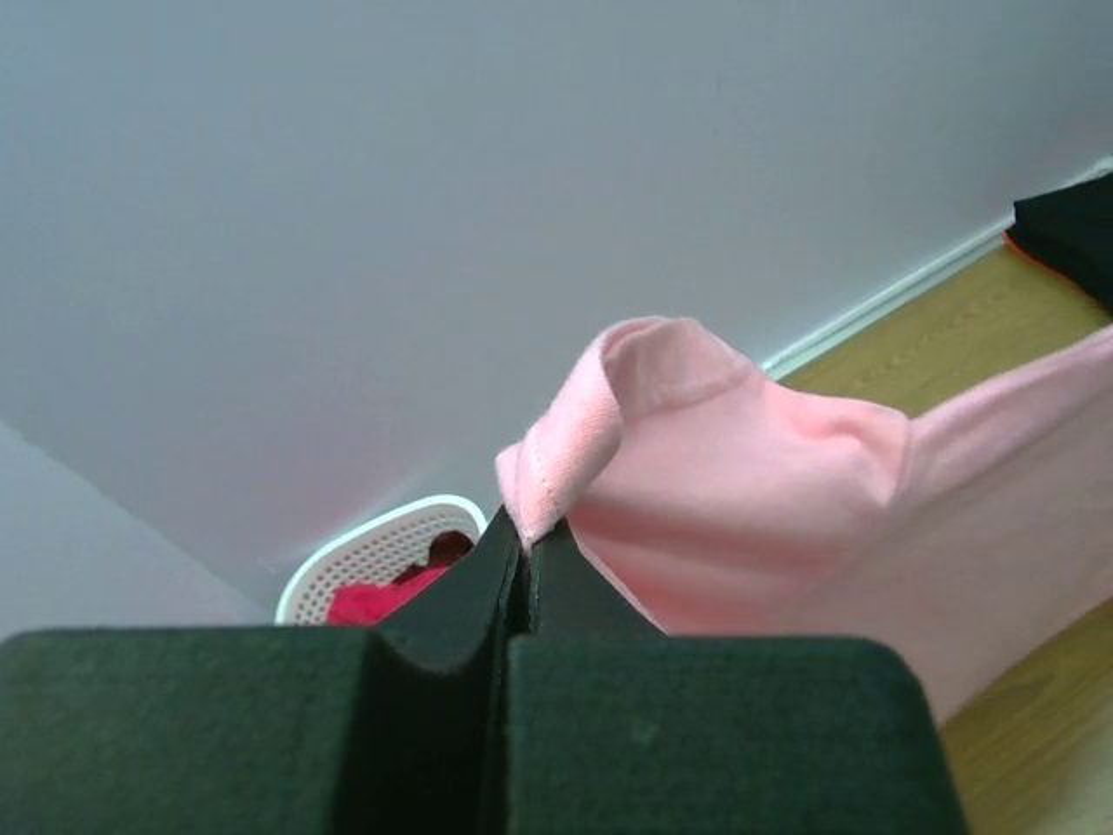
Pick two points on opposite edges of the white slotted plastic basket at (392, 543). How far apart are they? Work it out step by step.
Physical size ~ 23.1 cm
Edge pixels: (276, 609), (474, 503)
Apparent size = sqrt((474 - 276)**2 + (609 - 503)**2) = 225 px
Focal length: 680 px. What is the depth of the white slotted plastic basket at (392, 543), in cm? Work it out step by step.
Distance from the camera = focal length * physical size / apparent size = 680 * 23.1 / 225 = 69.8 cm
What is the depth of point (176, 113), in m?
0.48
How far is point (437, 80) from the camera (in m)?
0.52
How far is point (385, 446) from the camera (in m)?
0.70
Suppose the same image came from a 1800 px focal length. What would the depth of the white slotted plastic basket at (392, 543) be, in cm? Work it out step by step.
Distance from the camera = focal length * physical size / apparent size = 1800 * 23.1 / 225 = 184.8 cm
